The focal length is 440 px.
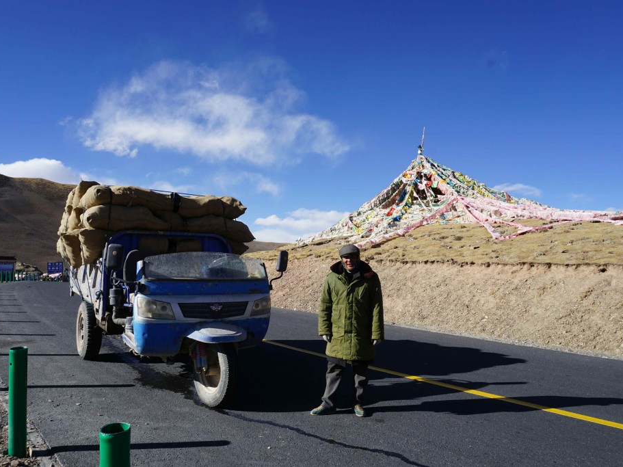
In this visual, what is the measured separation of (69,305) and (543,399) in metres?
16.4

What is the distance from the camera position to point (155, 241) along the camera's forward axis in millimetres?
7143

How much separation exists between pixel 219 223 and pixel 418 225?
23211mm

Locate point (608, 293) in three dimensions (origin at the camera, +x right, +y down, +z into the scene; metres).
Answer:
(8.14, 1.65, 12.29)

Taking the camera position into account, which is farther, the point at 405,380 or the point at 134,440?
the point at 405,380

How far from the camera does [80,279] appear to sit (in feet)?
27.6

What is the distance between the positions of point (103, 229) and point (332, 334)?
399 centimetres

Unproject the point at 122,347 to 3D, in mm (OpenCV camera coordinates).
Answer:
(-3774, 2276, 8637)

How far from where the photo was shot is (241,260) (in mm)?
6451

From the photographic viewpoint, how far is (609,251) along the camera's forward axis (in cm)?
1498

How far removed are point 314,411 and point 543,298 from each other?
1091cm

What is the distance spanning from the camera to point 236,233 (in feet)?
25.8

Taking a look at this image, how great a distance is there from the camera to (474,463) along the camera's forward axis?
153 inches

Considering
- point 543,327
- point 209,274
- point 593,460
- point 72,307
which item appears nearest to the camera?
point 593,460

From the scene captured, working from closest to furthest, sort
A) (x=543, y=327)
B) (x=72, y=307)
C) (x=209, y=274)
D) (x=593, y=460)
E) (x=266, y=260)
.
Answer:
(x=593, y=460), (x=209, y=274), (x=543, y=327), (x=72, y=307), (x=266, y=260)

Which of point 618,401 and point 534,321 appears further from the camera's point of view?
point 534,321

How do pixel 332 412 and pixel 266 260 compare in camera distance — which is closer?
pixel 332 412

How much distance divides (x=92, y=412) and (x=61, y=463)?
1.33 metres

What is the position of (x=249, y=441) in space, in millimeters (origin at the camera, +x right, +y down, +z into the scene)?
(-602, 2006, 4221)

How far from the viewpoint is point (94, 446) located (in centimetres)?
404

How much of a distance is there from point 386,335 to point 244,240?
5019mm

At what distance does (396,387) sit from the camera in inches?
244

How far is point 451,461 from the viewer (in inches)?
154
